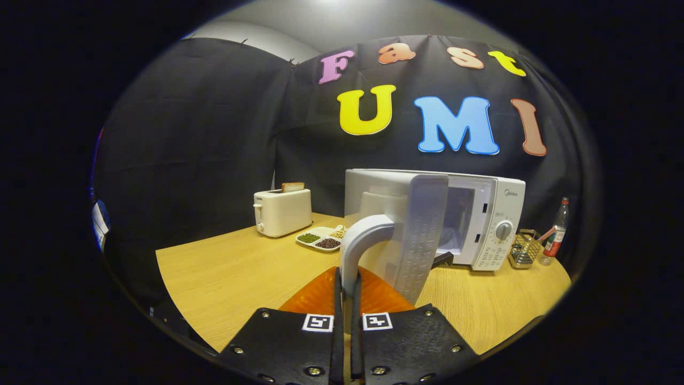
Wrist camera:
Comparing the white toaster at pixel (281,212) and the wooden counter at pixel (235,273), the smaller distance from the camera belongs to the wooden counter.
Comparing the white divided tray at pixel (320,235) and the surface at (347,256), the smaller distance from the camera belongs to the surface at (347,256).
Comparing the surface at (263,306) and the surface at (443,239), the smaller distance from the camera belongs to the surface at (263,306).
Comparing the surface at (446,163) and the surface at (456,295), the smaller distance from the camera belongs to the surface at (456,295).
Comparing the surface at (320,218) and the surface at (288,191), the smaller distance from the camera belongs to the surface at (288,191).
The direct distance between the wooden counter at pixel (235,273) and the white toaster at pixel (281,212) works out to 28.2 cm.
